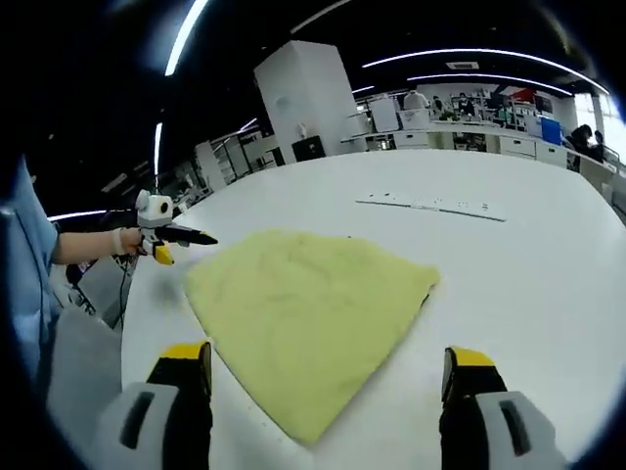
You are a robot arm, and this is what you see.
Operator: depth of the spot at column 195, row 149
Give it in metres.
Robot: 4.521 m
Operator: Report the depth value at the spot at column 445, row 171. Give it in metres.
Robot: 0.455 m
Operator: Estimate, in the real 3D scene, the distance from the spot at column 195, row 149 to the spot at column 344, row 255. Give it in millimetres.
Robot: 6336 mm
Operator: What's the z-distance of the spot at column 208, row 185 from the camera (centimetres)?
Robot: 503.9 cm
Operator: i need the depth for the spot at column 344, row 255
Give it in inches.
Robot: 10.4 in
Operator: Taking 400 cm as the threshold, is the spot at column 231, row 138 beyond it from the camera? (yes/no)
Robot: yes
